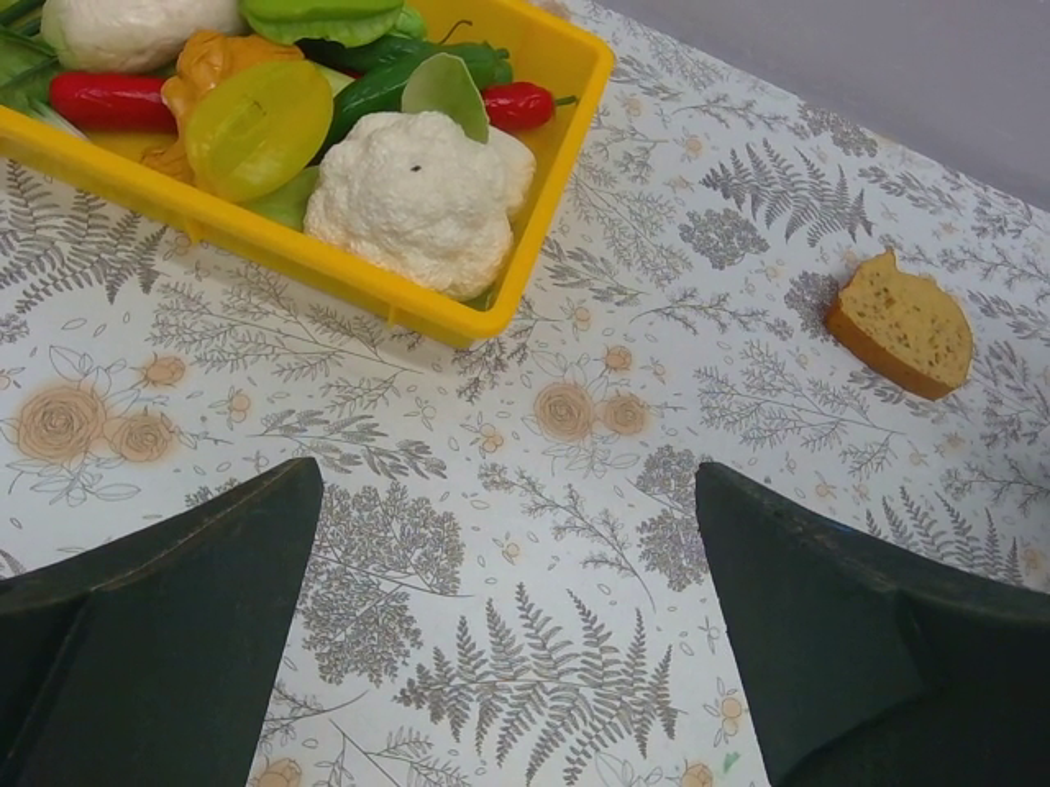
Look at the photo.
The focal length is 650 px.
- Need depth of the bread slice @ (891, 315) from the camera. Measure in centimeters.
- Roughly 46.7 cm from the viewpoint.
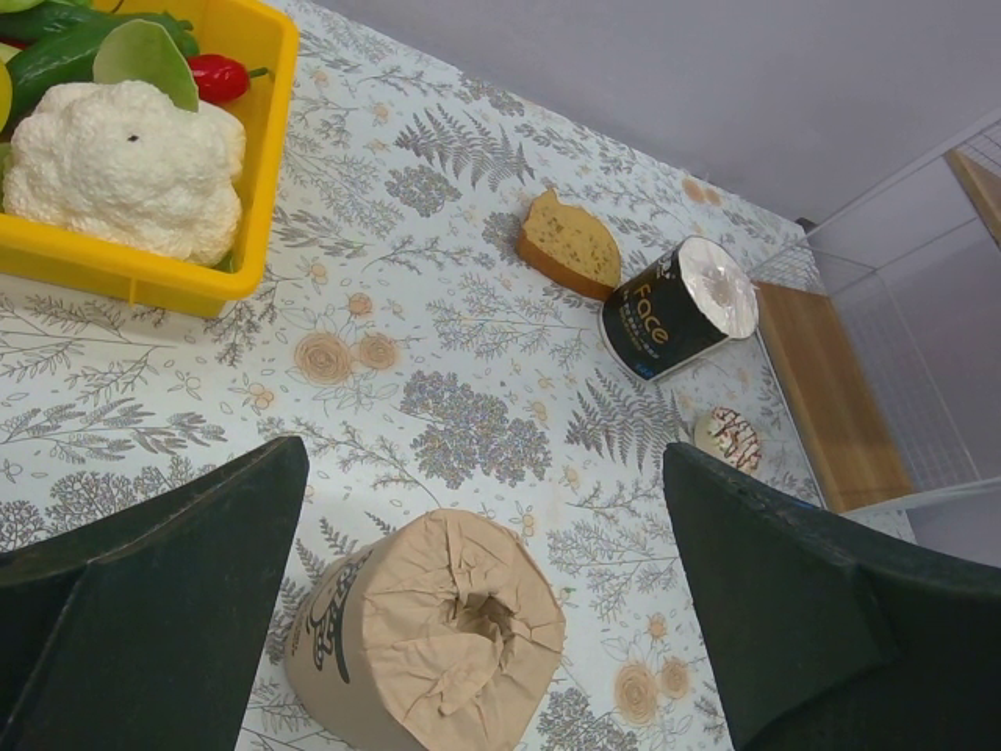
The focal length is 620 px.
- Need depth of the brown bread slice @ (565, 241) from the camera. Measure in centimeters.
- Roughly 56.8 cm from the viewpoint.
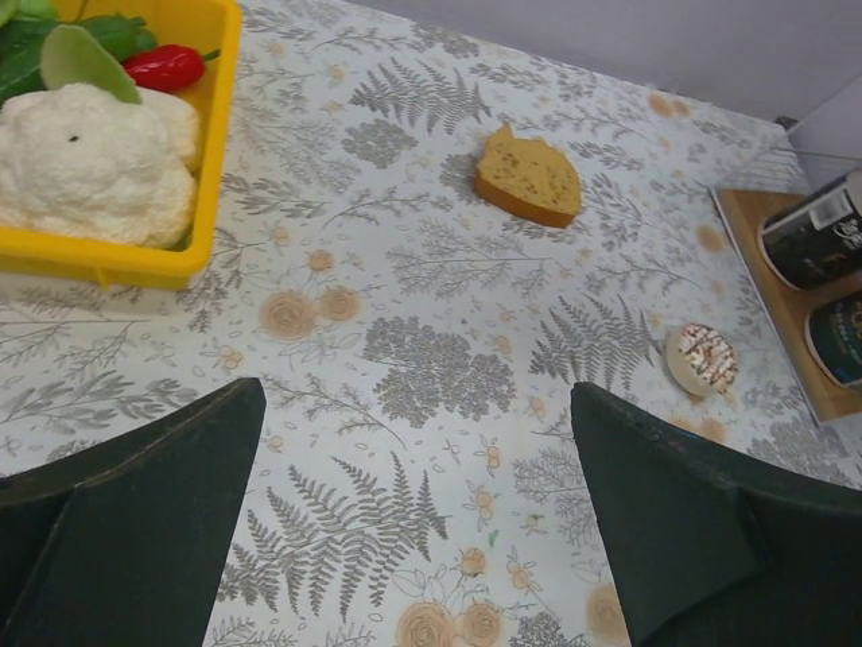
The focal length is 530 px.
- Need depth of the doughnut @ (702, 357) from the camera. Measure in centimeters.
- Roughly 48.4 cm from the viewpoint.
